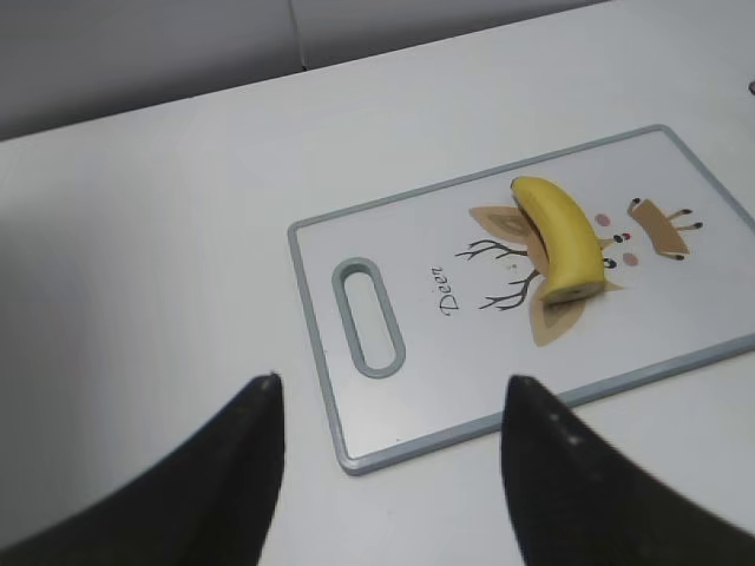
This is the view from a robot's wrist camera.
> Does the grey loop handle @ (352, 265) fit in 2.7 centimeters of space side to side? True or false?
false
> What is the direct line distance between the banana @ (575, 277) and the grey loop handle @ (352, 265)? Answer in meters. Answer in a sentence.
From the banana @ (575, 277) to the grey loop handle @ (352, 265) it is 0.17 meters.
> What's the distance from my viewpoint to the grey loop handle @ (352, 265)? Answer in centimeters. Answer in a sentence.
The camera is separated from the grey loop handle @ (352, 265) by 47 centimeters.
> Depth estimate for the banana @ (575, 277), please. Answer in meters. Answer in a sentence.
The banana @ (575, 277) sits 0.41 meters from the camera.
